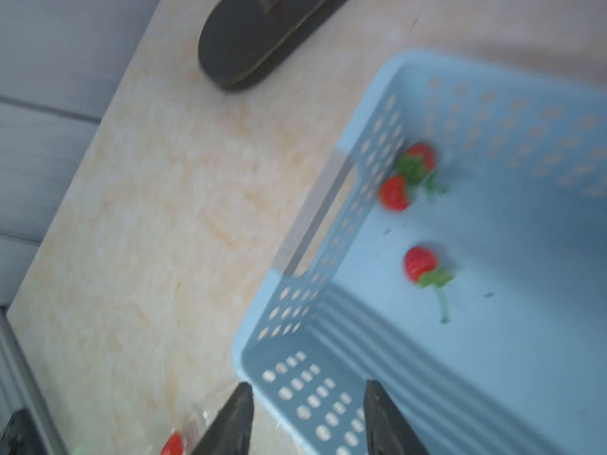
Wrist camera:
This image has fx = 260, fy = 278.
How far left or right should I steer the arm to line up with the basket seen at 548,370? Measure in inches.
right by 5.9
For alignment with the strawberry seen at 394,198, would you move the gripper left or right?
right
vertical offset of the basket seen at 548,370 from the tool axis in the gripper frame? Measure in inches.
down by 2.1
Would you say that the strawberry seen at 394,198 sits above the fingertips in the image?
yes
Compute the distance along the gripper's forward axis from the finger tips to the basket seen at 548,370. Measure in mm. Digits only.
47
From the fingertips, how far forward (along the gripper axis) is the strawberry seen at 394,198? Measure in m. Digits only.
0.132
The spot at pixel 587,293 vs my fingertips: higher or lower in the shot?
higher
